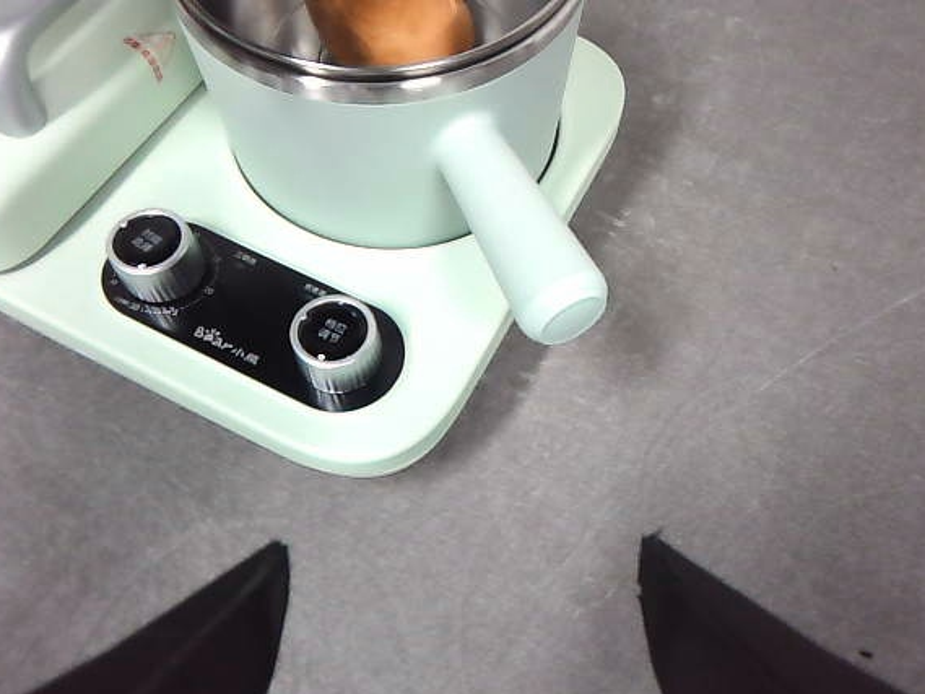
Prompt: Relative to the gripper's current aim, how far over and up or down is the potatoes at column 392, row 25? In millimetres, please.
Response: left by 26, up by 99

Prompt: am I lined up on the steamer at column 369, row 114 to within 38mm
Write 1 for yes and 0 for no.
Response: 0

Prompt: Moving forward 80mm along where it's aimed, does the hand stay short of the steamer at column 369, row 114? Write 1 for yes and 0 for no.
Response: 1

